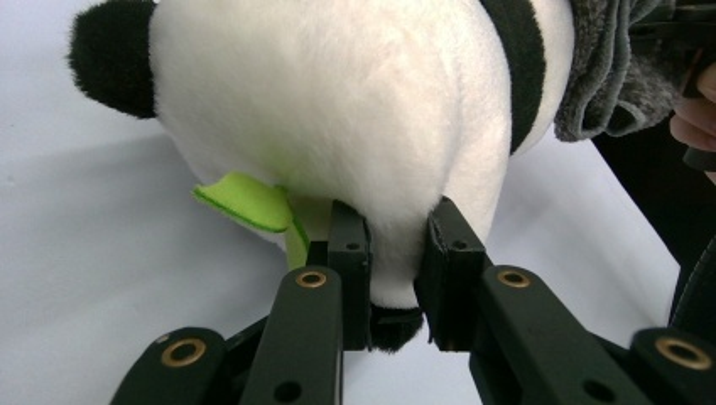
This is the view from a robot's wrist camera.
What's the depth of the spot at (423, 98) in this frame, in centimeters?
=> It's about 8.3 cm away.
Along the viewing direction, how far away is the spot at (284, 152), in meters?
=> The camera is 0.094 m from the spot at (284, 152).
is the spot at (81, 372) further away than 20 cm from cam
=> nope
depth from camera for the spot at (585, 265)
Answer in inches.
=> 12.9 in.
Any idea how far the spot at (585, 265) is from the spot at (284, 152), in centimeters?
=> ~33.1 cm
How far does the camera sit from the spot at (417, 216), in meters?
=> That's 0.091 m.
